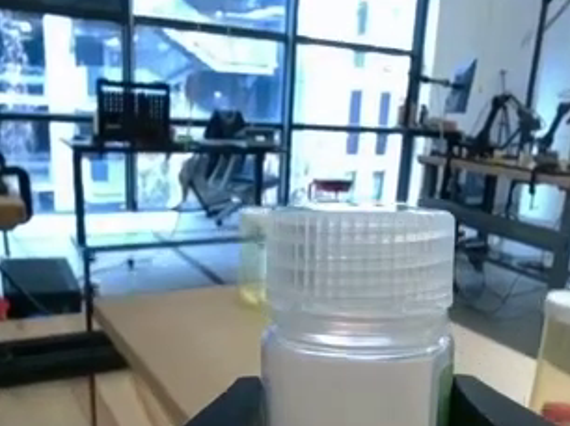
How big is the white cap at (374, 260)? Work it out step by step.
Physical size ≈ 2.9 cm
Endpoints: (267, 260), (451, 260)
Size in the image = 451 − 267 = 184 px
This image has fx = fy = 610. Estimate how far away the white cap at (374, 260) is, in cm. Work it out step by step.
Distance from the camera = focal length × physical size / size in the image = 610 × 2.9 / 184 = 9.6 cm
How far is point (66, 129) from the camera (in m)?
4.373
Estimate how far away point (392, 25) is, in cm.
520.8
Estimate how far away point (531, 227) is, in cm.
321.9
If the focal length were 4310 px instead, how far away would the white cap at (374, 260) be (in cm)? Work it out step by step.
Distance from the camera = focal length × physical size / size in the image = 4310 × 2.9 / 184 = 67.9 cm
